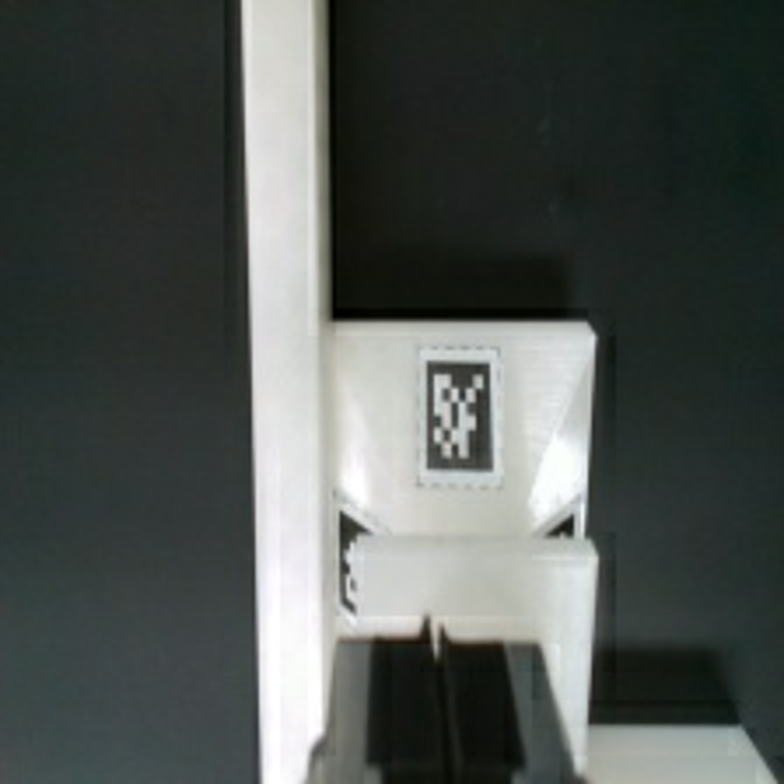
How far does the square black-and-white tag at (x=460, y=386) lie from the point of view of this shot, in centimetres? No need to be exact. ~18cm
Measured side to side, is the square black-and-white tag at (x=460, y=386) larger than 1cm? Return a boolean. true
